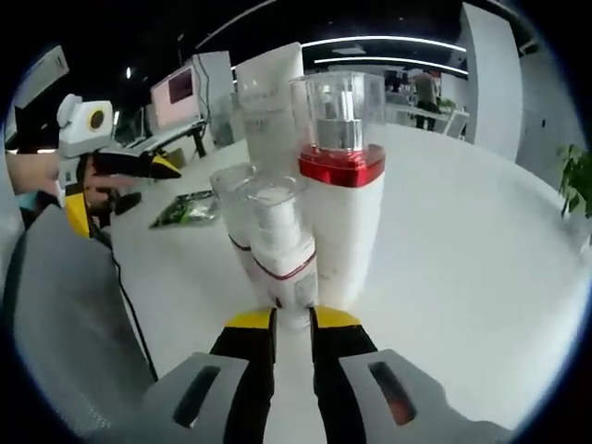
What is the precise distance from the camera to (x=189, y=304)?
0.171 meters

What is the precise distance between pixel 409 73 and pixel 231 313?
5.063 m

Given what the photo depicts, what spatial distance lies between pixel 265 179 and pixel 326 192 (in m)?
0.030

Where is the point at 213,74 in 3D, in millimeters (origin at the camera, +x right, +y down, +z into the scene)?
(-1624, -3019, 2883)

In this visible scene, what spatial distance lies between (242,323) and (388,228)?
0.209 metres

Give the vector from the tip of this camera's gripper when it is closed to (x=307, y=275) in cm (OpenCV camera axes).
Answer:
(-0.4, -2.7, -2.4)

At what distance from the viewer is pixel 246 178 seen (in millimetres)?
96

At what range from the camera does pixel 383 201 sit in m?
0.278

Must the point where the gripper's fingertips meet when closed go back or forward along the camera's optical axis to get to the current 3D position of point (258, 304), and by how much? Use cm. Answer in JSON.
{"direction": "forward", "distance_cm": 3.8}

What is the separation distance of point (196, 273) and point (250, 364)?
7.11 inches

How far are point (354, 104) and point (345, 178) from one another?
0.033m

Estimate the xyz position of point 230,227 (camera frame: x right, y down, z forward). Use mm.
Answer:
(-36, 2, 108)

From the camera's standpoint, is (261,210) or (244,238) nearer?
(261,210)

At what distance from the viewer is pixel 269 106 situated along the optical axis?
0.313 feet

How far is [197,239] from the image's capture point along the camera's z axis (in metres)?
0.259

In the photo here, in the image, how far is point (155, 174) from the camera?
21.1 centimetres

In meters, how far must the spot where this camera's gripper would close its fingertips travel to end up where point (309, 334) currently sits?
0.037

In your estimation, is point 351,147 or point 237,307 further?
point 237,307

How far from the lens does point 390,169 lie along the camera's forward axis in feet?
1.213

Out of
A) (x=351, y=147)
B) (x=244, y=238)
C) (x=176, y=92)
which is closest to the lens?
(x=351, y=147)

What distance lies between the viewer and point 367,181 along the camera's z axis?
7.9 centimetres

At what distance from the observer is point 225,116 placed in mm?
3330

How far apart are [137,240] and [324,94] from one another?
1.231 feet

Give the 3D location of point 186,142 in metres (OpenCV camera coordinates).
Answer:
(-1.112, -0.836, 1.702)

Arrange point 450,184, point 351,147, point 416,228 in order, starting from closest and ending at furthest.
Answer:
point 351,147
point 416,228
point 450,184

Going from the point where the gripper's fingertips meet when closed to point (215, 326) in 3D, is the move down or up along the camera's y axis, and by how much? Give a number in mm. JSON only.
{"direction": "down", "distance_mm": 39}

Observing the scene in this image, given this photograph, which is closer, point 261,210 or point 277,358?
point 261,210
